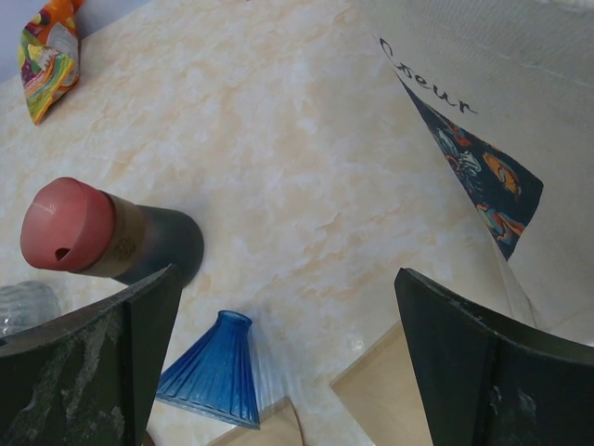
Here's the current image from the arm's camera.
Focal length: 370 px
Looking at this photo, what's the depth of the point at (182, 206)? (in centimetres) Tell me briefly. The point at (182, 206) is at a depth of 39.8 centimetres.
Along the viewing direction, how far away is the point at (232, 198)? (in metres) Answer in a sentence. Seen from the camera, the point at (232, 198) lies at a depth of 0.376 metres.
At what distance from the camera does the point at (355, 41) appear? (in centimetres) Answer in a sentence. The point at (355, 41) has a depth from the camera of 36.9 centimetres.
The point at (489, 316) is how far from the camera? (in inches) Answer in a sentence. The camera sees the point at (489, 316) at a depth of 3.7 inches.
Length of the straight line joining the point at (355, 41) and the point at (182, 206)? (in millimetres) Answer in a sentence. The real-world distance between the point at (355, 41) and the point at (182, 206) is approximately 252 millimetres.
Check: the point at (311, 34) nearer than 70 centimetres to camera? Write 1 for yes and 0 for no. 1
